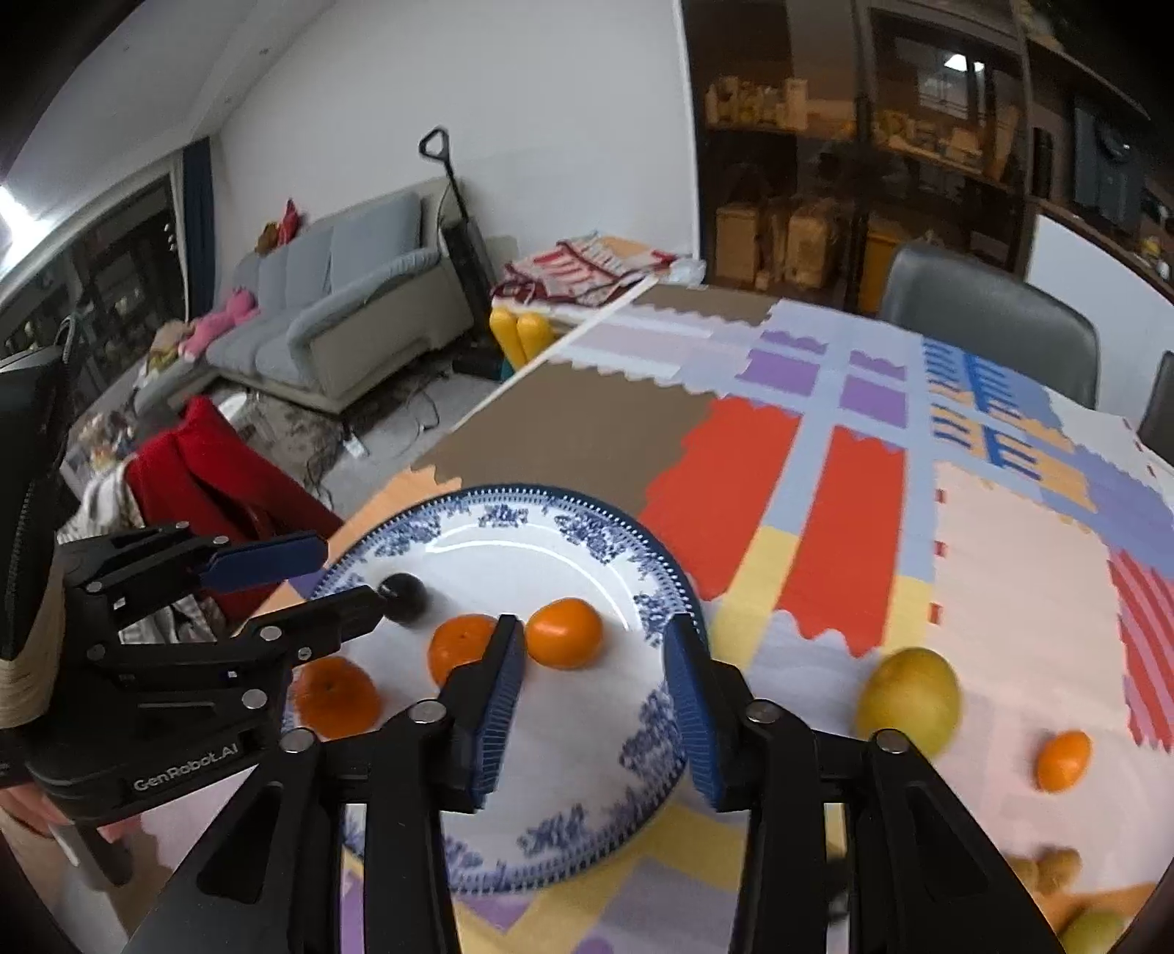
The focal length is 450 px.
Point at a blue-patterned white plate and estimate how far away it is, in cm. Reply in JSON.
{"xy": [593, 753], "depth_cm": 16.2}
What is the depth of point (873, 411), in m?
0.308
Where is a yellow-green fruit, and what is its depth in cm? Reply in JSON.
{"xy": [910, 693], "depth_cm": 12.4}
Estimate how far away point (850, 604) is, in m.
0.200
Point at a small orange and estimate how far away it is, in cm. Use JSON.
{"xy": [564, 634], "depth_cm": 17.9}
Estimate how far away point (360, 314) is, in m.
1.428
